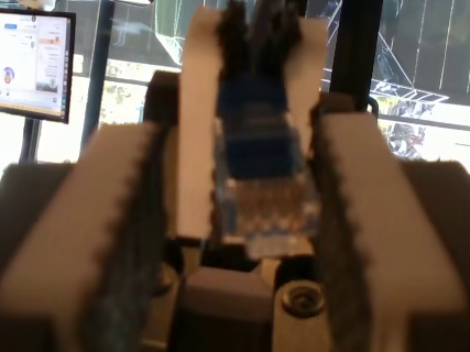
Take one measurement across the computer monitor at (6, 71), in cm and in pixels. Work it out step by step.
Actual span: about 32.5 cm
Opposite edges: (4, 110), (10, 12)
Span in pixels = sqrt((10 - 4)^2 + (110 - 12)^2) = 98 px
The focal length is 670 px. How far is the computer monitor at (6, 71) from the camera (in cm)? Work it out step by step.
Distance from the camera = focal length * actual span / span in pixels = 670 * 32.5 / 98 = 222.2 cm
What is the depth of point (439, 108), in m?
3.276
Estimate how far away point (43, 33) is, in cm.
214.6
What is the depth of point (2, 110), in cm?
223.7
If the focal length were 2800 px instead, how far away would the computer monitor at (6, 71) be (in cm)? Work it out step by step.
Distance from the camera = focal length * actual span / span in pixels = 2800 * 32.5 / 98 = 928.6 cm
